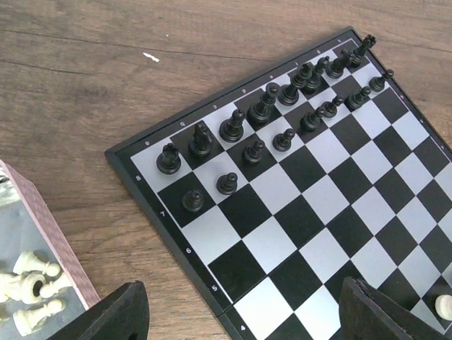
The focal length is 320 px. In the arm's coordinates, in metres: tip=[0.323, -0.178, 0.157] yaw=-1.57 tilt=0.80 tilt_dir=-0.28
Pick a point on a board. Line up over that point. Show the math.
Board: pixel (369, 198)
Spot straight below the gripper: (191, 295)
Error right in the image ~ 0.148 m
Error up in the image ~ 0.077 m
Image right, in the arm's axes = (cos(yaw), sin(yaw)) = (cos(-1.57), sin(-1.57)) = (0.001, -1.000)
Image up, in the arm's axes = (-sin(yaw), cos(yaw)) = (1.000, 0.001)
Move = error right * image right + error up * image up = 0.148 * (0.001, -1.000) + 0.077 * (1.000, 0.001) = (0.077, -0.148) m
New position = tip + move = (0.323, -0.178) + (0.077, -0.148) = (0.400, -0.326) m
Length of the move = sqrt(0.077**2 + (-0.148)**2) = 0.167 m
Already lined up (within 0.02 m)? 0.167 >= 0.02, so no
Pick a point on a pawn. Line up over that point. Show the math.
Pawn: pixel (281, 143)
Spot straight below the gripper: (191, 295)
Error right in the image ~ 0.067 m
Error up in the image ~ 0.117 m
Image right, in the arm's axes = (cos(yaw), sin(yaw)) = (cos(-1.57), sin(-1.57)) = (0.001, -1.000)
Image up, in the arm's axes = (-sin(yaw), cos(yaw)) = (1.000, 0.001)
Move = error right * image right + error up * image up = 0.067 * (0.001, -1.000) + 0.117 * (1.000, 0.001) = (0.117, -0.067) m
New position = tip + move = (0.323, -0.178) + (0.117, -0.067) = (0.440, -0.245) m
Length of the move = sqrt(0.117**2 + (-0.067)**2) = 0.135 m
Already lined up (within 0.02 m)? 0.135 >= 0.02, so no
